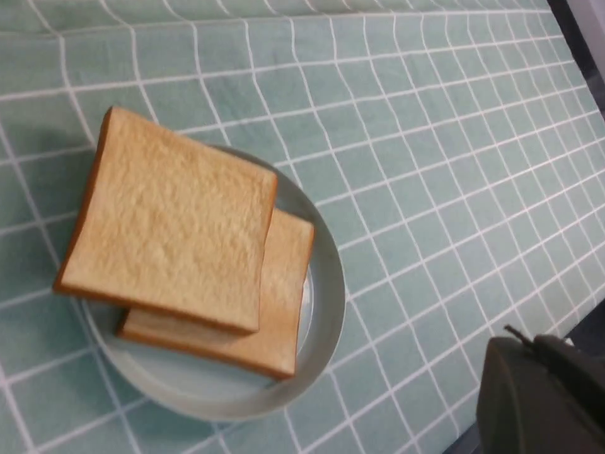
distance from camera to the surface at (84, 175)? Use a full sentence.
Measured from the camera, the surface at (84, 175) is 14.1 inches away.

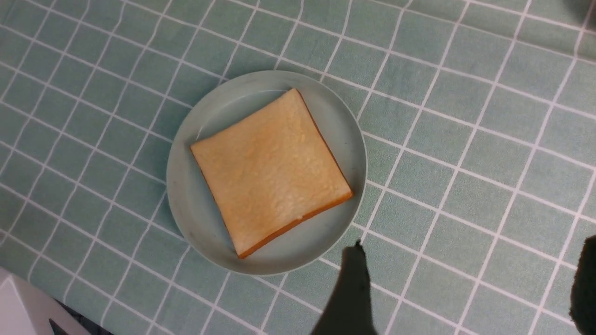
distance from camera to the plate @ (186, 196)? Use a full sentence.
Measured from the camera, the plate @ (186, 196) is 16.6 inches away.

